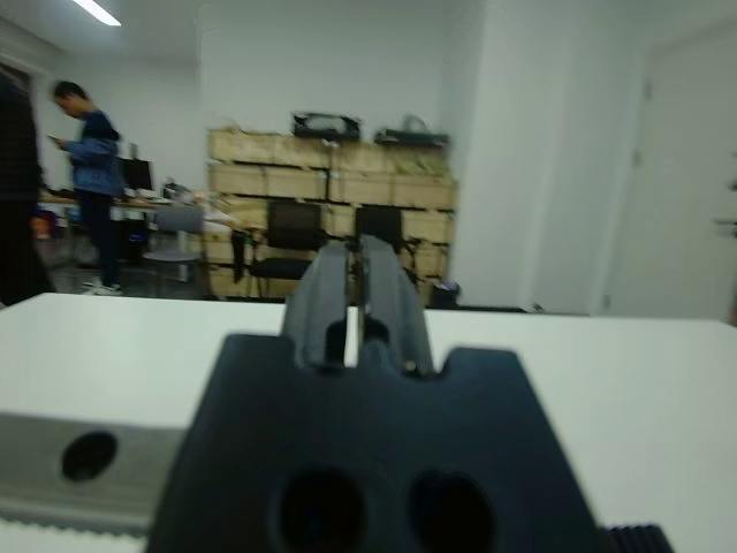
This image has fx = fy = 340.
> Which one is more in the foreground, the surface at (484,212) or the surface at (19,356)?
A. the surface at (19,356) B. the surface at (484,212)
A.
> What depth does the camera see the surface at (618,159) at?
A. 4.68 m B. 2.30 m
B.
> Find out if the surface at (329,118) is farther than 1.2 m from the camera
A. No B. Yes
B.
